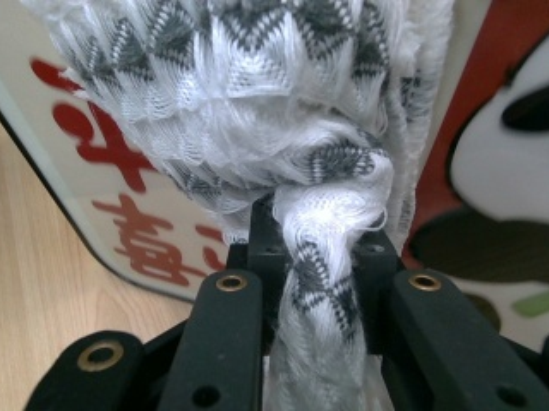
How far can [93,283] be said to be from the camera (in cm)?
21.9

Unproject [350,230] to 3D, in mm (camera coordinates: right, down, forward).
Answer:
(16, 5, 76)

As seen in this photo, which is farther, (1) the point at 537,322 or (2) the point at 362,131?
(1) the point at 537,322

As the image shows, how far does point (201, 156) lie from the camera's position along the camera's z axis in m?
0.083

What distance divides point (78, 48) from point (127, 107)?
1.6cm

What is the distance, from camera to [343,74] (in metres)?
0.068

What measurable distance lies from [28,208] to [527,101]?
292 millimetres

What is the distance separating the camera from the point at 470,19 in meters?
0.068

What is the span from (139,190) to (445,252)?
4.30 inches

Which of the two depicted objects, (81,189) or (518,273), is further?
(81,189)

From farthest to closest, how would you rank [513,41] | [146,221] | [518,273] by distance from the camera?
[146,221] → [518,273] → [513,41]

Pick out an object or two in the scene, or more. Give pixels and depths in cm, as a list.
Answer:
- cloth [256,103]: 7.1 cm

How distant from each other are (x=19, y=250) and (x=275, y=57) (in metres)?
0.250

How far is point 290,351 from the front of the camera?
0.076 m

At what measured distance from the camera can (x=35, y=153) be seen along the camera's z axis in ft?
0.504

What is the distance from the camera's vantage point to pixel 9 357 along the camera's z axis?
0.208m

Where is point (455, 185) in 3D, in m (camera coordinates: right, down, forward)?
(0.042, -0.005, 0.087)

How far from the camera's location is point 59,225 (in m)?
0.247
